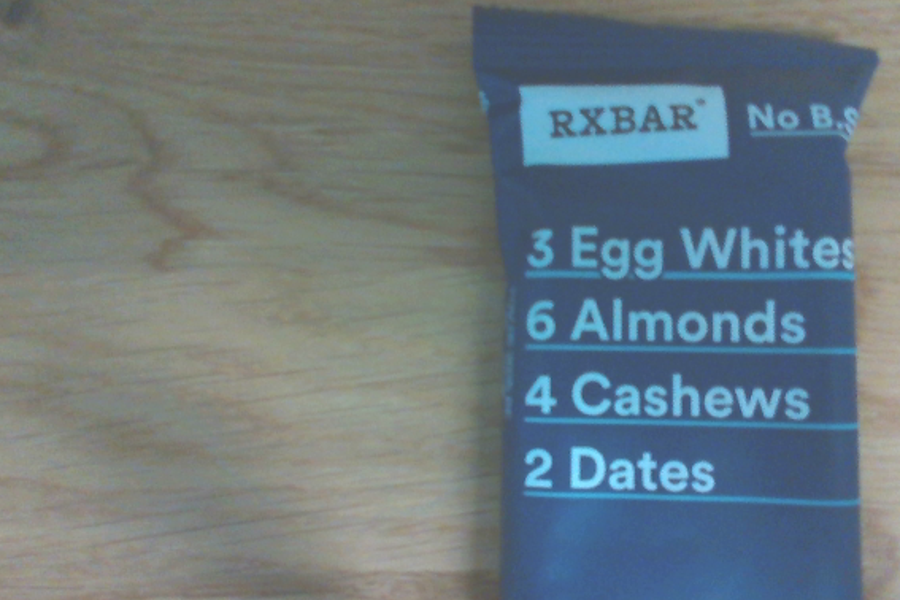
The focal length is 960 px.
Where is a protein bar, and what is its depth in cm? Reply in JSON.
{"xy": [681, 369], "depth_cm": 16.1}
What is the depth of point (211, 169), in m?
0.18
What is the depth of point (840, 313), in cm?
16.3
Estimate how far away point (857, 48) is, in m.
0.18
